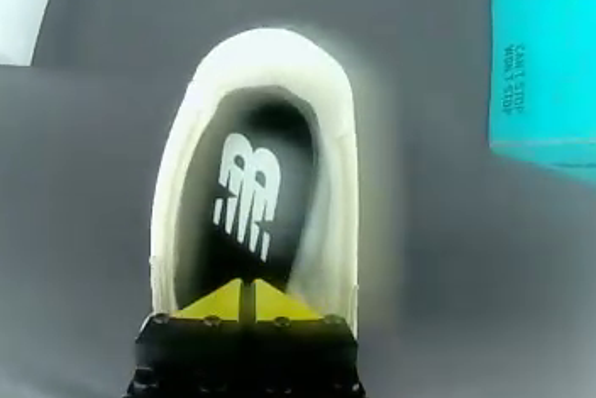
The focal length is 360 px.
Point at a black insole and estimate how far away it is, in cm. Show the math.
Pixel: (251, 176)
Edges: (183, 187), (305, 214)
Apparent size = sqrt((305 - 183)^2 + (214 - 187)^2) = 125 px
Real size ≈ 4.9 cm
Depth = focal length * real size / apparent size = 360 * 4.9 / 125 = 14.1 cm
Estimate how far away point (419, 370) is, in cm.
21.0
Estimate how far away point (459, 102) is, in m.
0.211
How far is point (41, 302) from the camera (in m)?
0.203
